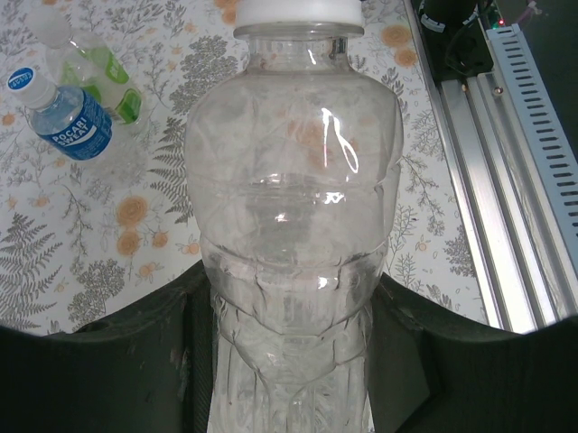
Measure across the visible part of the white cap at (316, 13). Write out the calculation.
Actual size ≈ 2.8 cm
Edge pixels: (237, 13), (361, 13)
Size in the image = 361 - 237 = 124 px
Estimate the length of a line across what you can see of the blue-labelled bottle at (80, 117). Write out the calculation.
Actual size ≈ 6.1 cm
Edge pixels: (58, 149), (94, 99)
Size in the image = √((94 - 58)² + (149 - 99)²) = 62 px
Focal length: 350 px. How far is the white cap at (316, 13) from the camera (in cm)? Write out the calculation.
Distance = focal length × actual size / size in the image = 350 × 2.8 / 124 = 7.9 cm
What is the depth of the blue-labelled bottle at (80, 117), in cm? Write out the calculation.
Distance = focal length × actual size / size in the image = 350 × 6.1 / 62 = 34.4 cm
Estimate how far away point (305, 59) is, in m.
0.079
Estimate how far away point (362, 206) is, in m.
0.080
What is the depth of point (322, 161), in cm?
7.6
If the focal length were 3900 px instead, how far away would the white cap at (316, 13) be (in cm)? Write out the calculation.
Distance = focal length × actual size / size in the image = 3900 × 2.8 / 124 = 88.1 cm
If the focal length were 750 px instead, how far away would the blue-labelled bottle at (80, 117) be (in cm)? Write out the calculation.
Distance = focal length × actual size / size in the image = 750 × 6.1 / 62 = 73.8 cm
